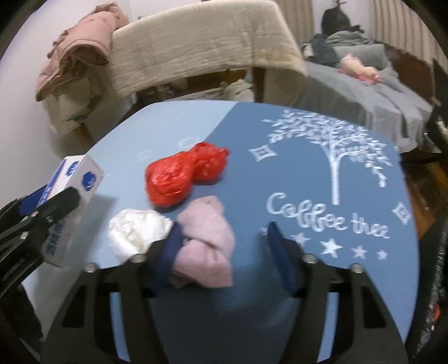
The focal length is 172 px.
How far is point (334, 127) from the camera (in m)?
0.224
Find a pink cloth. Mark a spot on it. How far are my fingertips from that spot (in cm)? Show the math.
Where the fingertips would meet: pixel (226, 230), depth ≈ 12.9 cm
Pink cloth: pixel (207, 241), depth ≈ 10.4 cm
Forward = object depth - fingertip depth = 10.4 - 12.9 = -2.5 cm
Right of the fingertips ≈ -1.2 cm
Down from the fingertips ≈ 0.0 cm
Straight-line distance = √(forward² + right² + down²) = √((-2.5)² + (-1.2)² + 0.0²) = 2.8 cm
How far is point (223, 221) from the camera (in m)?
0.116
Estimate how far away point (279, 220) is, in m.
0.139
